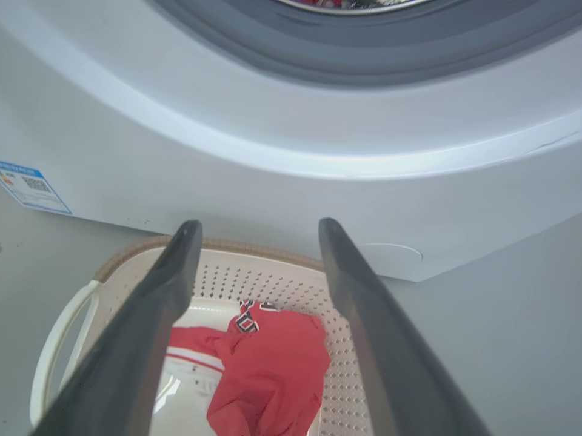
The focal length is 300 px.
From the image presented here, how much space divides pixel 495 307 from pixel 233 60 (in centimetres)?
60.1

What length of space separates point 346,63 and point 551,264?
0.705m

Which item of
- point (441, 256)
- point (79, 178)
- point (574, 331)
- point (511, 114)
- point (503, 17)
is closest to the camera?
point (503, 17)

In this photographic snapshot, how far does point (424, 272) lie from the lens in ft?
1.490

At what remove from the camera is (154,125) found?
237 millimetres

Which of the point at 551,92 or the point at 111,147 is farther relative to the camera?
the point at 111,147

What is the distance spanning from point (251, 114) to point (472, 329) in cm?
51.5

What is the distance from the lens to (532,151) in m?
0.230

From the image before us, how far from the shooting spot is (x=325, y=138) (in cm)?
26.0

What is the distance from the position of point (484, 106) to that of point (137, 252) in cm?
32.3

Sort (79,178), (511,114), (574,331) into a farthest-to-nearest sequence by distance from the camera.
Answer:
1. (574,331)
2. (79,178)
3. (511,114)

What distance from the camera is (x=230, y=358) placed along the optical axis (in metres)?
0.342

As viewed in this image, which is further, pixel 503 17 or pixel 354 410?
pixel 354 410

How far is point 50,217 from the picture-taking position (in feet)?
1.358

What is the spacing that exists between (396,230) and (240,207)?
178 millimetres

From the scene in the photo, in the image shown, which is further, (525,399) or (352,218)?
(525,399)

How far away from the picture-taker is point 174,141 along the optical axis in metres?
0.247

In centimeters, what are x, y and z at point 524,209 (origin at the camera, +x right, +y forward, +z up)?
(22.0, 29.4, 0.8)

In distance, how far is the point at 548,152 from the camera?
228 millimetres

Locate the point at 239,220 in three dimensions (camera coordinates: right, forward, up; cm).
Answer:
(-6.3, 36.0, -0.4)

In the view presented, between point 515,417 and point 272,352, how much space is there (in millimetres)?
405

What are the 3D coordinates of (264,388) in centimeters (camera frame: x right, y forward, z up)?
(-2.9, 32.2, -18.4)

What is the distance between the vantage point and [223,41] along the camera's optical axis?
7.56 inches
